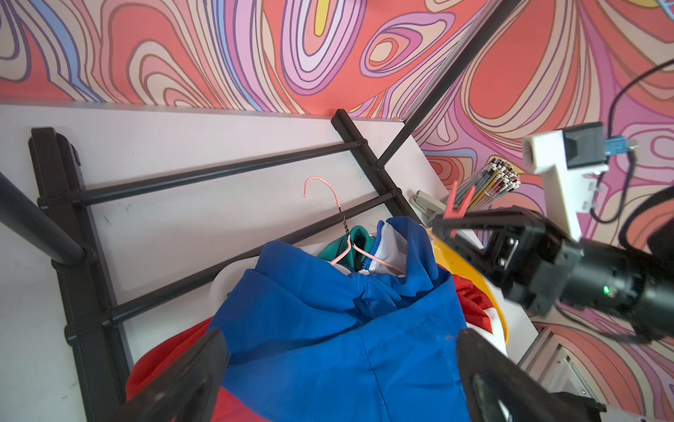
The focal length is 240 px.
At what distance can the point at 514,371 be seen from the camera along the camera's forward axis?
0.229 feet

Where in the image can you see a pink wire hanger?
(334, 192)

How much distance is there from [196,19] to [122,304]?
0.428 meters

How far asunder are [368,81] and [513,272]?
0.611 metres

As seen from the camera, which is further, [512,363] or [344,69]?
[344,69]

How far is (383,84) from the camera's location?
2.333 ft

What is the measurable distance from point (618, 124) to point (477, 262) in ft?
1.786

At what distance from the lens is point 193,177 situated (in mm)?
389

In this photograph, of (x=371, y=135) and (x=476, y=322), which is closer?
(x=476, y=322)

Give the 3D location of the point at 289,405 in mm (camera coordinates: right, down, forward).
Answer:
(-35, 130, 165)

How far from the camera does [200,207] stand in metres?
0.397

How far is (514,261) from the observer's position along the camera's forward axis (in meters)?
0.219

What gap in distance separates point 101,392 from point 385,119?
2.833 feet

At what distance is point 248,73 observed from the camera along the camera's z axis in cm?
51.7

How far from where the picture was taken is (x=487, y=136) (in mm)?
684

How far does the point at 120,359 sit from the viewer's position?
25.4 centimetres

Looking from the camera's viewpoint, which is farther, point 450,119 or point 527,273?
point 450,119

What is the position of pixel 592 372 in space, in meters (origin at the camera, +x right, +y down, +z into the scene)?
(0.623, 0.378, 0.575)
